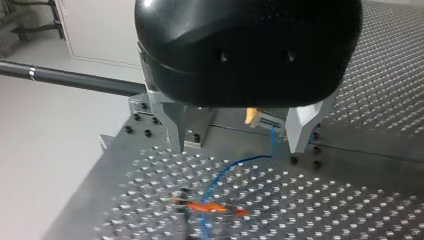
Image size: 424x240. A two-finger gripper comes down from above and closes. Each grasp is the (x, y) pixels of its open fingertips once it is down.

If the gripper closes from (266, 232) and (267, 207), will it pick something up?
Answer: No

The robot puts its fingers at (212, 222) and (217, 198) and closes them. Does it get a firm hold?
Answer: Yes

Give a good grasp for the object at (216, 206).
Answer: [[213, 221], [217, 199]]

